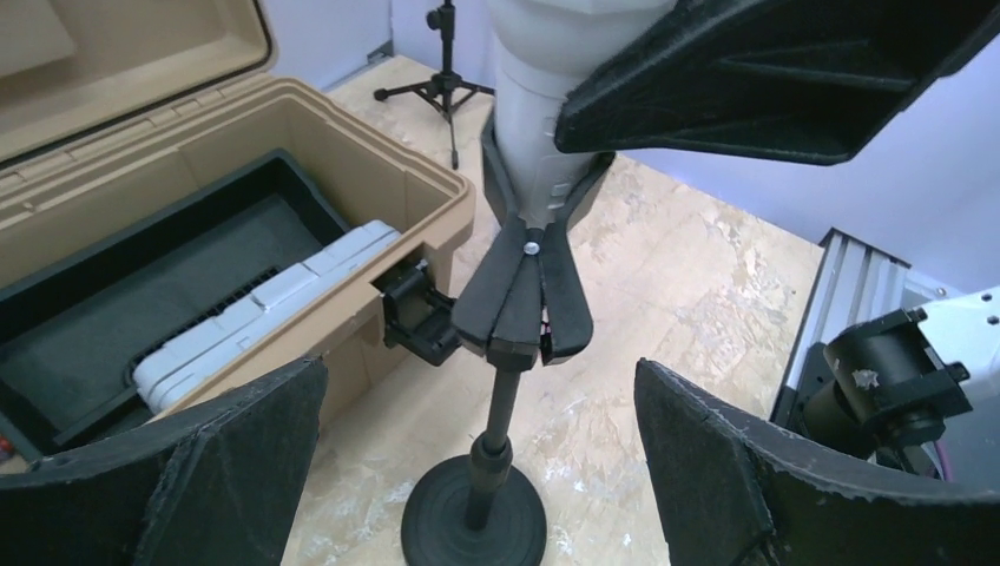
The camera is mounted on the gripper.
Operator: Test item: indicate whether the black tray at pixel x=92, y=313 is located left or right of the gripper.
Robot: Left.
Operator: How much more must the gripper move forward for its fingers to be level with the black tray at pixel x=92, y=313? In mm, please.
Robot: 166 mm.
